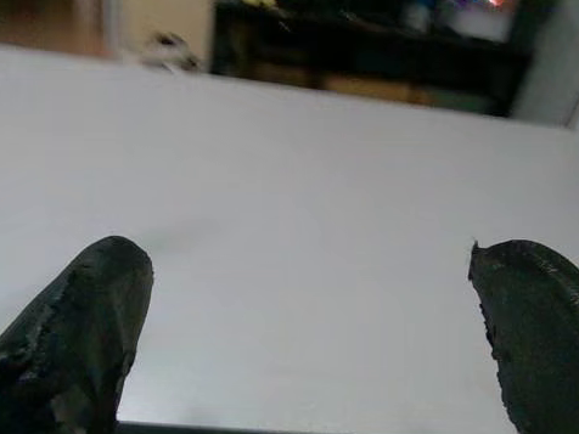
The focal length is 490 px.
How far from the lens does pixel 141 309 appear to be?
0.311ft

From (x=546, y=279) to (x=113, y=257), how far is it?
0.072 meters

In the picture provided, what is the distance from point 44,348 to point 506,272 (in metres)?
0.076

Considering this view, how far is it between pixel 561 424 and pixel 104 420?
0.221 ft

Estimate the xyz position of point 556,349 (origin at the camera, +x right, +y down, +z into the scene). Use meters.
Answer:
(0.039, 0.019, 0.073)

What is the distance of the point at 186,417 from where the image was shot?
24.0cm

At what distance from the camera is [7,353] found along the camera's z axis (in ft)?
0.199

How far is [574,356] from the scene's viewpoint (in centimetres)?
6.9

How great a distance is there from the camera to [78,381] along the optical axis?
67mm

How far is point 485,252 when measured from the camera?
0.103m

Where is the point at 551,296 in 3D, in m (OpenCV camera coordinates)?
(0.040, 0.012, 0.076)

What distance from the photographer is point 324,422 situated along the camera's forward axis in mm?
253

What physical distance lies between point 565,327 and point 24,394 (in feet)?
0.242

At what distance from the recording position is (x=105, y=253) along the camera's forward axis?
85mm

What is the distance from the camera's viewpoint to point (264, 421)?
247 mm

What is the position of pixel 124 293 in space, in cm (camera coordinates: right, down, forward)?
(-2.8, 1.3, 8.4)
